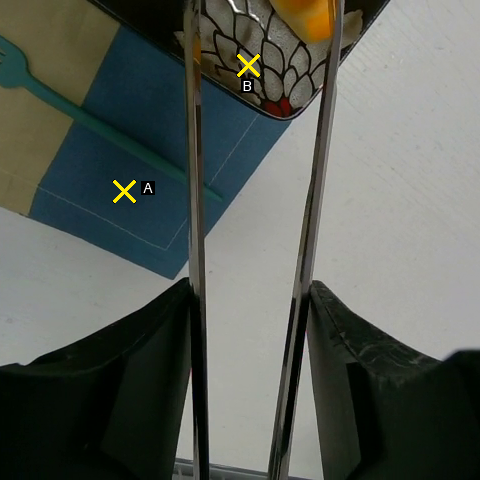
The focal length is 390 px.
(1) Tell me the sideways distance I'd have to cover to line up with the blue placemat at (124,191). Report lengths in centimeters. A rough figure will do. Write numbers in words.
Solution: nine centimetres to the left
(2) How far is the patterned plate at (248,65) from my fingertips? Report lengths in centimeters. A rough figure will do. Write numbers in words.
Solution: thirteen centimetres
